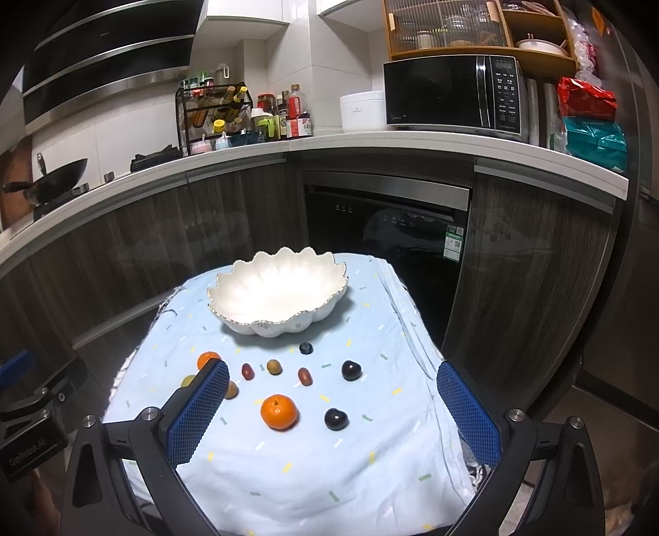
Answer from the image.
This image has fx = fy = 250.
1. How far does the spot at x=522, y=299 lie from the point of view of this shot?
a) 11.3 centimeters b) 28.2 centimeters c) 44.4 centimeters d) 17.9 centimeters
c
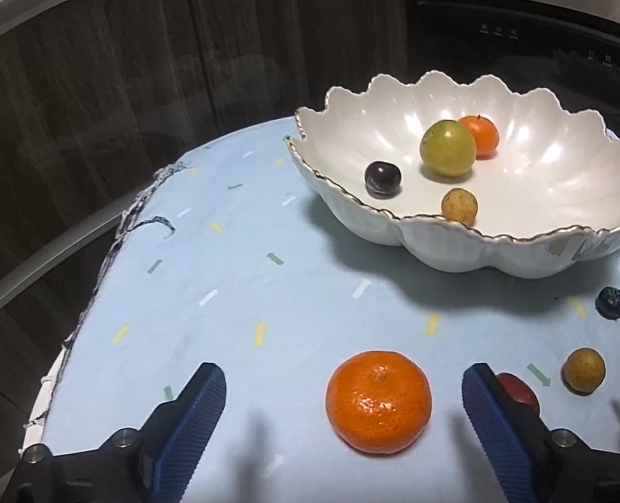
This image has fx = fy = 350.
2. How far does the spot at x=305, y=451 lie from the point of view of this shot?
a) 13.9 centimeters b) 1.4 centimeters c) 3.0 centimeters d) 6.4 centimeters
a
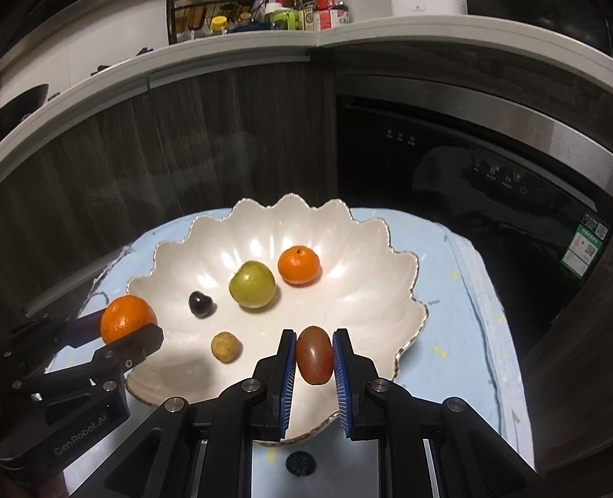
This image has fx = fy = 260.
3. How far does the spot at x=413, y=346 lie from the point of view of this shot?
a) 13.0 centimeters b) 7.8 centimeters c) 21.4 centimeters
c
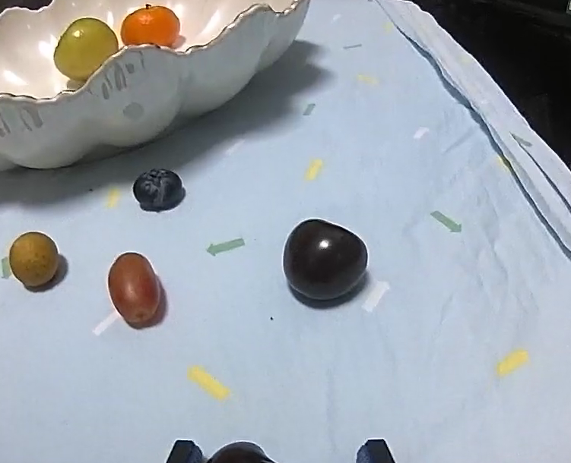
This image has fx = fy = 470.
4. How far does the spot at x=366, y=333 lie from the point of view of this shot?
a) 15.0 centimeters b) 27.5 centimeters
a
